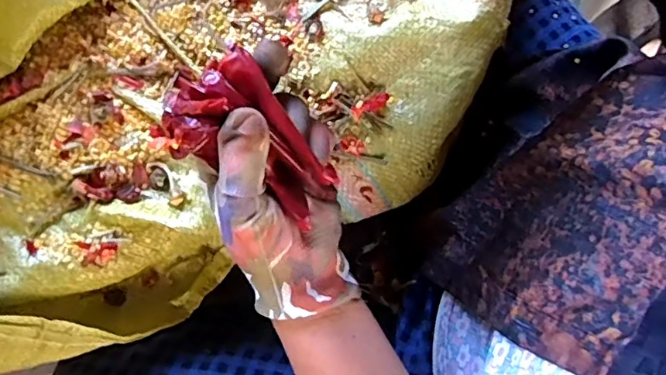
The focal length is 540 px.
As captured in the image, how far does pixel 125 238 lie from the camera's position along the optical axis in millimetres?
361

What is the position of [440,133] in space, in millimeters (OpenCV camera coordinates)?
(77, -38, 385)

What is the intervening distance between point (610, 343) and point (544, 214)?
89 mm

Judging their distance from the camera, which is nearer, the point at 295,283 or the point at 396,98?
the point at 295,283

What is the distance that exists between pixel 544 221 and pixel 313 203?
0.13 meters

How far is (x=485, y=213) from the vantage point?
36.4 centimetres

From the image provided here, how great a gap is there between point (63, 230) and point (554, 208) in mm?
315

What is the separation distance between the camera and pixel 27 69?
376 mm

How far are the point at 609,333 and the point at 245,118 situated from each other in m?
0.19

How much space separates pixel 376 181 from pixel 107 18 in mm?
222

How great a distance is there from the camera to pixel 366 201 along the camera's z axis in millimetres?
378

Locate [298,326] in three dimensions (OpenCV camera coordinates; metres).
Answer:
(-0.019, 0.079, 0.304)

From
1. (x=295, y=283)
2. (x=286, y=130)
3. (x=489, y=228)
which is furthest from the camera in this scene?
(x=489, y=228)

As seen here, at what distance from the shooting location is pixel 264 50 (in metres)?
0.28

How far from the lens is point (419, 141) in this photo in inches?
15.00

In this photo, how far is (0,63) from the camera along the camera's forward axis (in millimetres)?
367

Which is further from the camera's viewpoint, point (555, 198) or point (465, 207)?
point (465, 207)

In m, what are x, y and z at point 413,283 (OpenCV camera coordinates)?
(0.062, 0.074, 0.416)

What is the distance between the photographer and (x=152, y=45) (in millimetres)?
372

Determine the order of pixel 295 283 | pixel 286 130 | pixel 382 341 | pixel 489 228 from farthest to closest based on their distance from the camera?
1. pixel 489 228
2. pixel 382 341
3. pixel 295 283
4. pixel 286 130

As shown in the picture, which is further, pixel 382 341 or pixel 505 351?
pixel 382 341

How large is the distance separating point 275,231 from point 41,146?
0.19m

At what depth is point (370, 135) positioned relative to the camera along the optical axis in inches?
14.75
